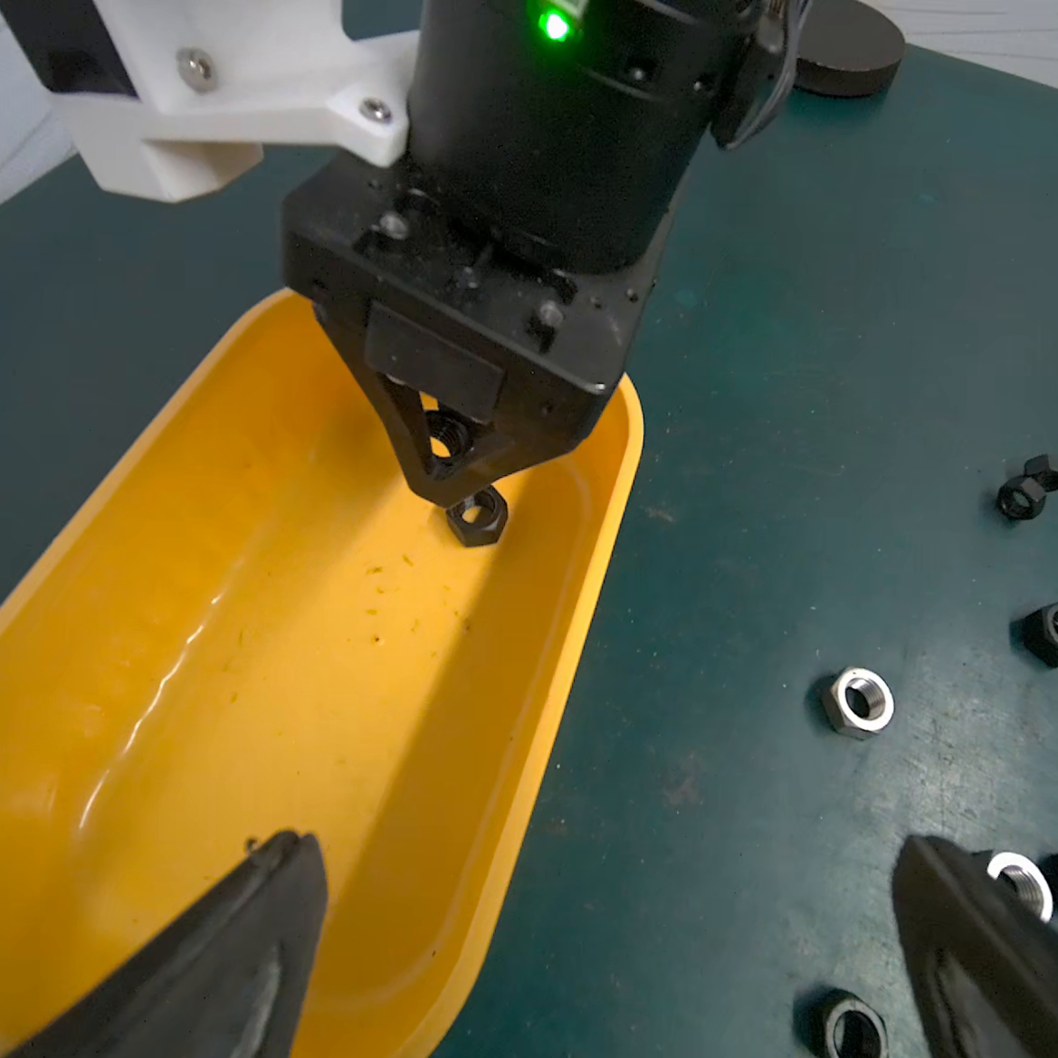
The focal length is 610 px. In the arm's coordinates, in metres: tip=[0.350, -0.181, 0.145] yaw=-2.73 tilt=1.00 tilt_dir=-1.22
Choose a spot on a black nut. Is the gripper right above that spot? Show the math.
Black nut: at (1056, 631)
Going straight down, the gripper lands at: (578, 891)
Gap right in the image: about 0.213 m
Gap up in the image: about 0.094 m
Image right, in the arm's axes = (cos(yaw), sin(yaw)) = (cos(-2.73), sin(-2.73)) = (-0.916, -0.400)
Image up, in the arm's axes = (-sin(yaw), cos(yaw)) = (0.400, -0.916)
Move = gap right * image right + gap up * image up = 0.213 * (-0.916, -0.400) + 0.094 * (0.400, -0.916) = (-0.158, -0.171) m
Target = tip + move = (0.350, -0.181) + (-0.158, -0.171) = (0.192, -0.352) m
Distance to move = sqrt((-0.158)^2 + (-0.171)^2) = 0.233 m
Lined up (within 0.02 m)? 0.233 >= 0.02, so no
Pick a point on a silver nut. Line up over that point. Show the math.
Silver nut: at (857, 695)
Going straight down, the gripper lands at: (578, 891)
Gap right in the image: about 0.115 m
Gap up in the image: about 0.066 m
Image right, in the arm's axes = (cos(yaw), sin(yaw)) = (cos(-2.73), sin(-2.73)) = (-0.916, -0.400)
Image up, in the arm's axes = (-sin(yaw), cos(yaw)) = (0.400, -0.916)
Move = gap right * image right + gap up * image up = 0.115 * (-0.916, -0.400) + 0.066 * (0.400, -0.916) = (-0.079, -0.106) m
Target = tip + move = (0.350, -0.181) + (-0.079, -0.106) = (0.271, -0.287) m
Distance to move = sqrt((-0.079)^2 + (-0.106)^2) = 0.132 m
Lined up already (within 0.02 m)? 0.132 >= 0.02, so no
